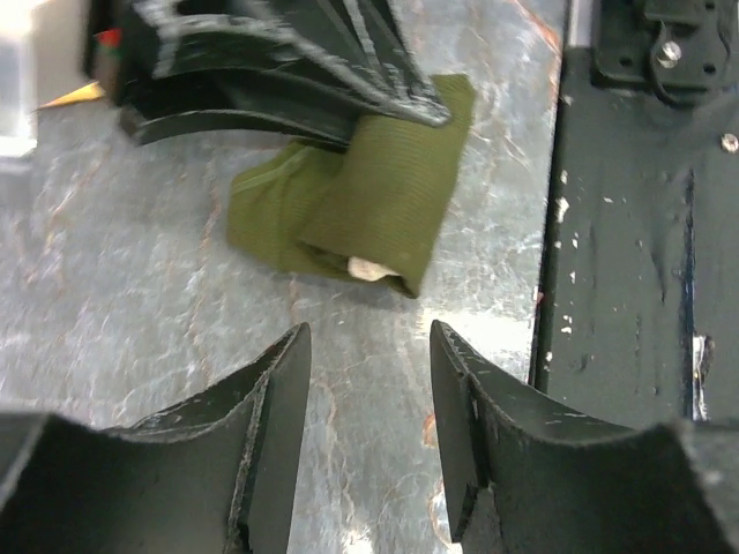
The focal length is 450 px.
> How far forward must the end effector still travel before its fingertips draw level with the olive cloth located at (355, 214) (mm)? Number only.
56
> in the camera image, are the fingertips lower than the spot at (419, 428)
no
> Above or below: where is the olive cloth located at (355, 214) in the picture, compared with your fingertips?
above
